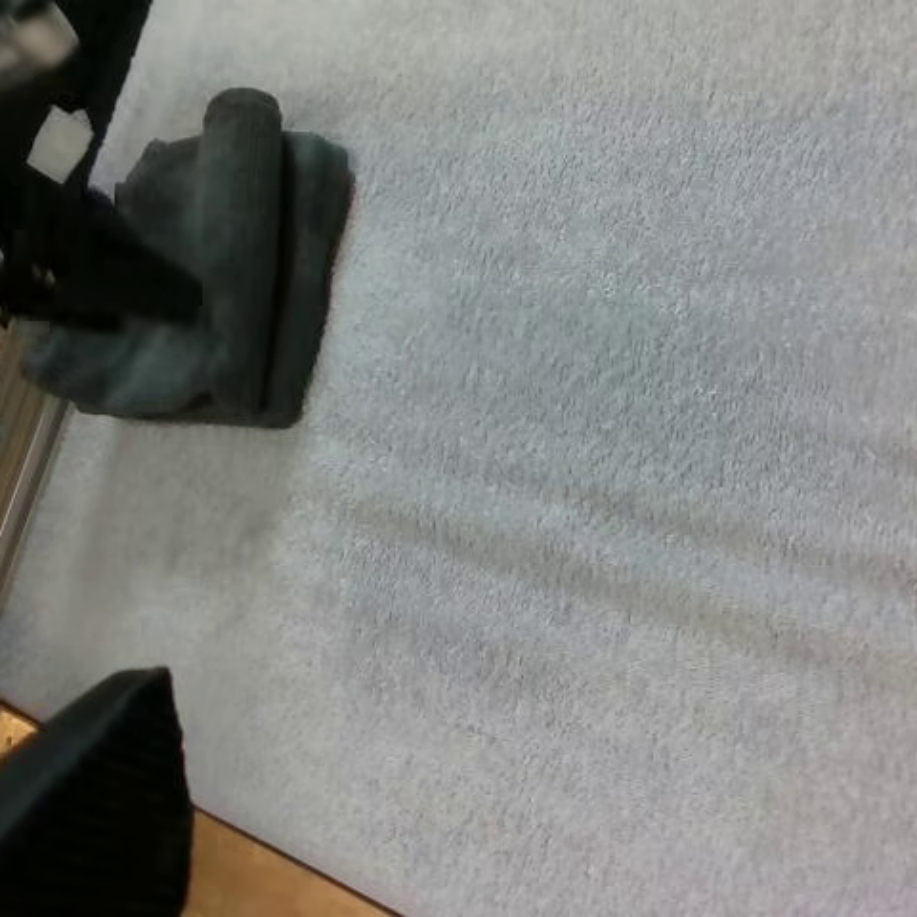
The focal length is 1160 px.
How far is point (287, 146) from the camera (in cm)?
57.5
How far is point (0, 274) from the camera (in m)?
0.471
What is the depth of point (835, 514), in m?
0.390
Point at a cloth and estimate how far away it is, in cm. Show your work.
Location: (241, 201)
Endpoints: (146, 417), (299, 134)
Apparent size = sqrt((299 - 146)^2 + (417 - 134)^2) = 322 px
Physical size ≈ 16.4 cm
Depth = focal length * physical size / apparent size = 1160 * 16.4 / 322 = 59.1 cm
